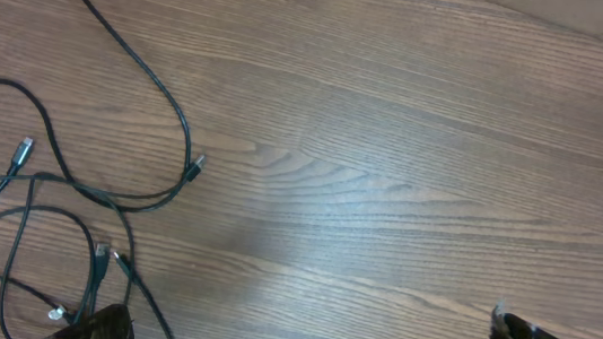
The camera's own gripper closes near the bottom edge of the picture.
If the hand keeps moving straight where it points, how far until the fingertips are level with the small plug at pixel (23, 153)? 10.9 inches
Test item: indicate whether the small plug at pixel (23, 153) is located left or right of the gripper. Left
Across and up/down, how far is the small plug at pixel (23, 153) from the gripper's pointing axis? 11.7 inches to the left, 1.9 inches down
